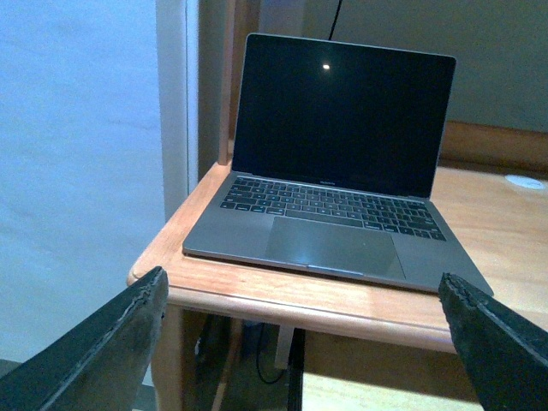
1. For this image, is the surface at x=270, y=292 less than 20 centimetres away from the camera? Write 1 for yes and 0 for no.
0
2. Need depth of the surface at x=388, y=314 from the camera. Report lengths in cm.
Approximately 30 centimetres.
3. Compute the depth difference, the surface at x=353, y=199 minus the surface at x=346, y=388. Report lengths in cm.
Approximately 16 centimetres.
